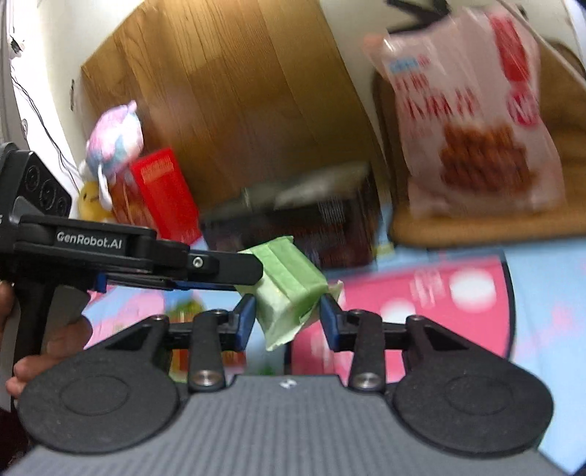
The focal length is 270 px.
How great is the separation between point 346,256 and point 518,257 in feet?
0.56

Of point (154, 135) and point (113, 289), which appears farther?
point (154, 135)

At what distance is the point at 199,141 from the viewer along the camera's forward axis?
1.564ft

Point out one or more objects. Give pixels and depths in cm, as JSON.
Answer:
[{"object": "plush toy", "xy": [114, 135], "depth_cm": 42.9}, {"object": "wooden board", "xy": [476, 223], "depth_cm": 23.4}, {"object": "wooden cabinet", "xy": [238, 91], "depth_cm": 38.8}, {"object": "red box", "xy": [161, 191], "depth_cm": 45.7}, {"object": "pink snack bag", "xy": [473, 121], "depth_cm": 21.4}]

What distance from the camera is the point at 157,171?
44.9 centimetres

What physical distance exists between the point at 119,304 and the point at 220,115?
35.7 cm

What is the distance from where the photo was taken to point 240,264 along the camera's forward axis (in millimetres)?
129

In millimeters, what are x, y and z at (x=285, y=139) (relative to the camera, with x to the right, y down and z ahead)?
(0, -150, 411)

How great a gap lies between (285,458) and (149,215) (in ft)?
1.58

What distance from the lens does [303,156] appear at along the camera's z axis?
0.42 meters

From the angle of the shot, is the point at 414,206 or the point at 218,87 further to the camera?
the point at 218,87

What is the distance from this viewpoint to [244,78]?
371 mm

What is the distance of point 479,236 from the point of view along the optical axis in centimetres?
21.3

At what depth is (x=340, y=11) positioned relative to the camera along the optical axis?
282 millimetres

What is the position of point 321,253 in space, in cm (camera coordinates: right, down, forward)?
(3.6, 1.8, 27.2)

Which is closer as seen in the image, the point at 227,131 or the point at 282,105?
the point at 282,105

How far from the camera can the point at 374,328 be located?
0.08 meters

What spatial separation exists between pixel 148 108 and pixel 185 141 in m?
0.13
